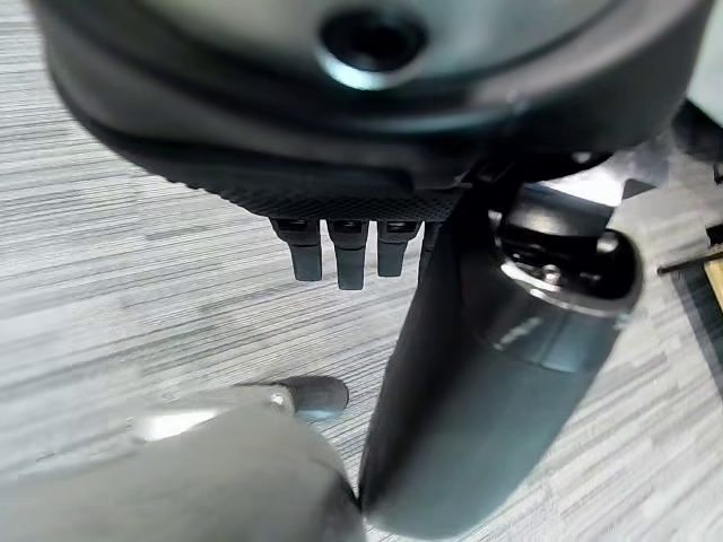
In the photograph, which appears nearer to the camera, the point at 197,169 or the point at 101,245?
the point at 197,169

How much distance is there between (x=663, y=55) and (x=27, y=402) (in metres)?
0.68

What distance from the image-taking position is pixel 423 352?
62 millimetres

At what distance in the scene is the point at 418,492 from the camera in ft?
0.24

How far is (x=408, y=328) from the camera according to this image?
0.226 ft

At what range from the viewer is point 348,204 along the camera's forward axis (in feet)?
0.26

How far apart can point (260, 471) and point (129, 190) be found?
55.4 centimetres

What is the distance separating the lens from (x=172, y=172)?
0.06m

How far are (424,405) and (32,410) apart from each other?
0.64 metres

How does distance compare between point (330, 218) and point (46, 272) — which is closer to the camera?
point (330, 218)

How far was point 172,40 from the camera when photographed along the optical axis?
0.04 meters

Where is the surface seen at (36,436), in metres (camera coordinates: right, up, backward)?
(-0.461, -0.201, -0.454)

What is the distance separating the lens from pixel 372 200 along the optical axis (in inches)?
2.94

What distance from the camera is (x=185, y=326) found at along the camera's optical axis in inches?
20.62

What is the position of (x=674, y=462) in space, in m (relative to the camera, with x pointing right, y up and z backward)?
(0.693, -0.411, -0.799)

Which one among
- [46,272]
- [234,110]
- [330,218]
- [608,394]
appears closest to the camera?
[234,110]

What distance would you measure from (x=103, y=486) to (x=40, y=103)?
0.66m

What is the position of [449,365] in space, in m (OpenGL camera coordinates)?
(0.012, -0.013, -0.057)

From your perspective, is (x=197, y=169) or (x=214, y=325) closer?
(x=197, y=169)

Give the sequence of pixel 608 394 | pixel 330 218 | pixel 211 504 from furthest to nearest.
pixel 608 394 > pixel 211 504 > pixel 330 218

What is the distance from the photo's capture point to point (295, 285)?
57.8 cm

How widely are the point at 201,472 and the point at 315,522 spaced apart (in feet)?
0.19

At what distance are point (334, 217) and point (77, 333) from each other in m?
0.58
